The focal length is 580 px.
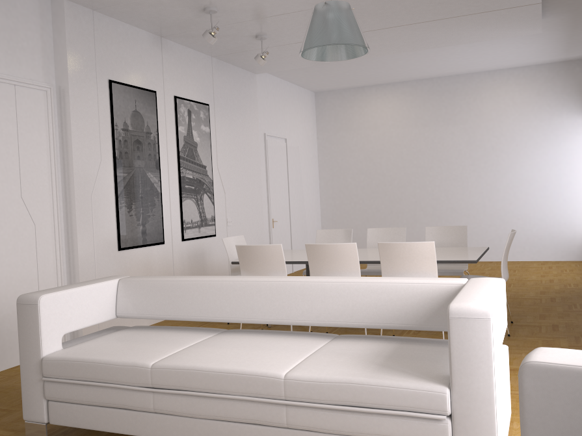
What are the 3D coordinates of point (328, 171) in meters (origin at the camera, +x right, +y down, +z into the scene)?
(0.77, -0.95, 11.77)

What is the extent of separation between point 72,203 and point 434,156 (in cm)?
727

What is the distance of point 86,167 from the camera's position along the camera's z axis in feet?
18.6

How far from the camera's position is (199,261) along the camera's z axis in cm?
743

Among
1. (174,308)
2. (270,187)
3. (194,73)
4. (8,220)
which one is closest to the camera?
(174,308)

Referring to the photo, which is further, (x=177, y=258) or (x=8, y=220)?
(x=177, y=258)

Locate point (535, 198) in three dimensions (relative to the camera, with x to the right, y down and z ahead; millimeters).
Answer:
(4378, -350, 10212)

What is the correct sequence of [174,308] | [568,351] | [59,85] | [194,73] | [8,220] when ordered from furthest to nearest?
[194,73], [59,85], [8,220], [174,308], [568,351]

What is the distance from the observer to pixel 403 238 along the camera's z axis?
266 inches

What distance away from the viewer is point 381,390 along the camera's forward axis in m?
2.48

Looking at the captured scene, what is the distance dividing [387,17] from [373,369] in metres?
4.89

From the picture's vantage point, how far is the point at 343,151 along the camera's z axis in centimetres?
1162

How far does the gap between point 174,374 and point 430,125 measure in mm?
8981

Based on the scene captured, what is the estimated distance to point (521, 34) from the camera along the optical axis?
739cm

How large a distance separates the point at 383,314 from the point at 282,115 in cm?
762

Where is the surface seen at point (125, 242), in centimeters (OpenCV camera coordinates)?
(-174, 26, 614)

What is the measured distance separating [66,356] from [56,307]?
0.32 meters

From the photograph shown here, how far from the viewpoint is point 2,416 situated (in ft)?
12.6

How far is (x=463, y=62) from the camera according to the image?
967 centimetres

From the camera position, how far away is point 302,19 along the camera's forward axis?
20.9 feet

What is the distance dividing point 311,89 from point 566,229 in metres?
5.43

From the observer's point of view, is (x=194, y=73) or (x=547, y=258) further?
(x=547, y=258)

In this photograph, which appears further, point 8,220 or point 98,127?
point 98,127
